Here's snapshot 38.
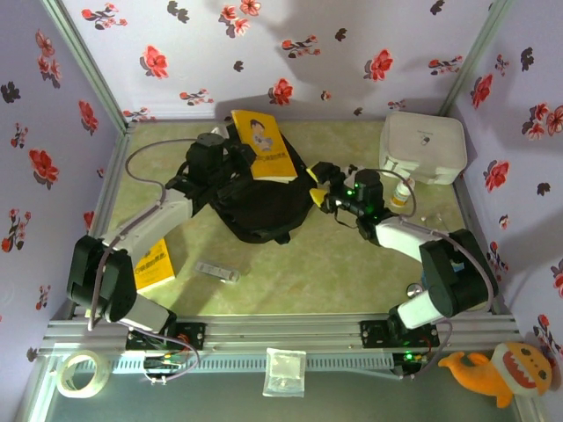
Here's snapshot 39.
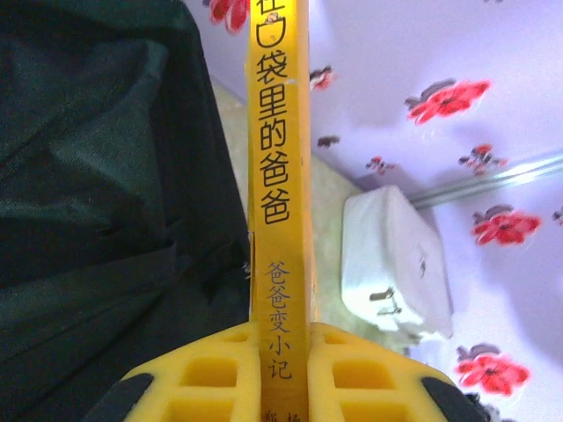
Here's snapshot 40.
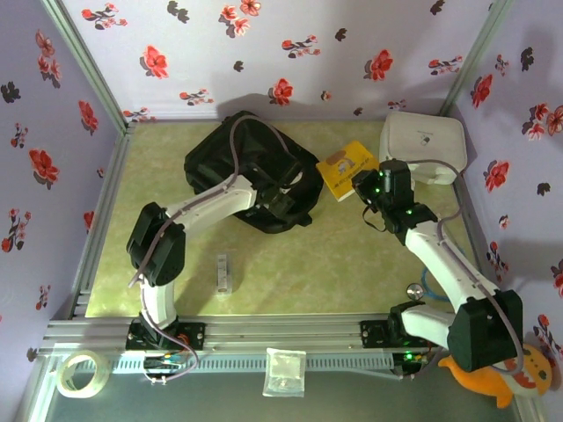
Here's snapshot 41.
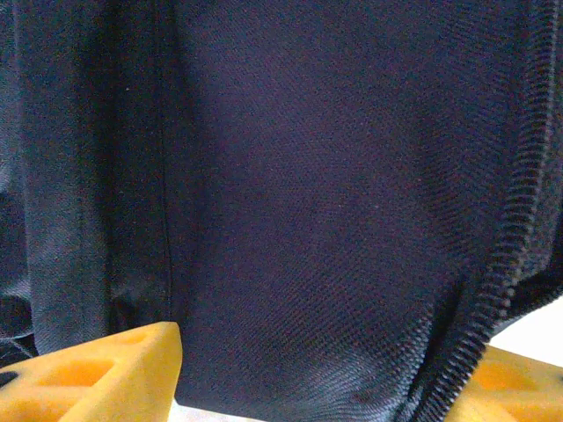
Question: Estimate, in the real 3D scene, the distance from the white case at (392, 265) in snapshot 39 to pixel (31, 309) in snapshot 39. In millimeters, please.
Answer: About 454 mm apart.

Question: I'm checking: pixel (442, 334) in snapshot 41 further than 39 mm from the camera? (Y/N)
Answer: Y

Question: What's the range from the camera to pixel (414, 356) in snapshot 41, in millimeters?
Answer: Roughly 65 mm from the viewpoint.

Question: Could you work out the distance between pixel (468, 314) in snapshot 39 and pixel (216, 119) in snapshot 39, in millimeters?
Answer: Somewhere around 628 mm.

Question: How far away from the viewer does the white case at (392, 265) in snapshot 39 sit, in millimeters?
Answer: It's 520 mm away.

